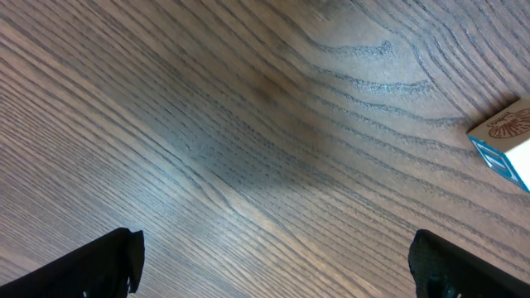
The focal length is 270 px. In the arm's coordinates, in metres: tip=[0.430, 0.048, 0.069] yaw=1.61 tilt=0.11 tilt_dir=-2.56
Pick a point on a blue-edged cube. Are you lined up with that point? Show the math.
Blue-edged cube: at (499, 137)
Spot straight below the gripper: (270, 161)
Gap right in the picture ≈ 0.111 m
Gap up in the picture ≈ 0.027 m
Picture right, in the arm's axes = (cos(yaw), sin(yaw)) = (cos(1.61), sin(1.61)) = (-0.039, 0.999)
Picture up, in the arm's axes = (-sin(yaw), cos(yaw)) = (-0.999, -0.039)
Move = gap right × picture right + gap up × picture up = 0.111 × (-0.039, 0.999) + 0.027 × (-0.999, -0.039) = (-0.031, 0.110) m
Goal = tip + move = (0.430, 0.048) + (-0.031, 0.110) = (0.399, 0.158) m
Distance to move = √((-0.031)² + 0.110²) = 0.114 m
Lined up (within 0.02 m)? 0.114 ≥ 0.02, so no
